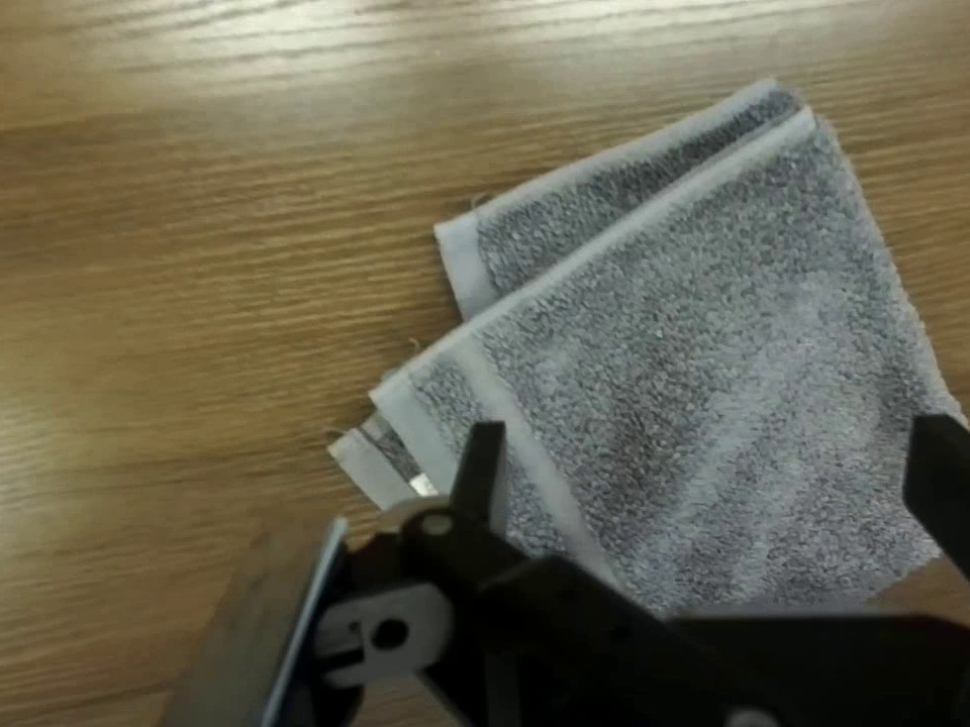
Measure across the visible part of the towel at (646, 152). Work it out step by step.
Real span ≈ 12.9 cm
Edges: (447, 275), (766, 79)
Apparent span = √((766 − 447)² + (275 − 79)²) = 374 px
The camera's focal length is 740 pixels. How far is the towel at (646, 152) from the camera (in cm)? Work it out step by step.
Depth = focal length × real span / apparent span = 740 × 12.9 / 374 = 25.5 cm
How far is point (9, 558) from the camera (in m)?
0.28
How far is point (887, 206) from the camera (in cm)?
28.2
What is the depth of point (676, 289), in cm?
26.6
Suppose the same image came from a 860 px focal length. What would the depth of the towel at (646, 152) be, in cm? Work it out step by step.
Depth = focal length × real span / apparent span = 860 × 12.9 / 374 = 29.7 cm
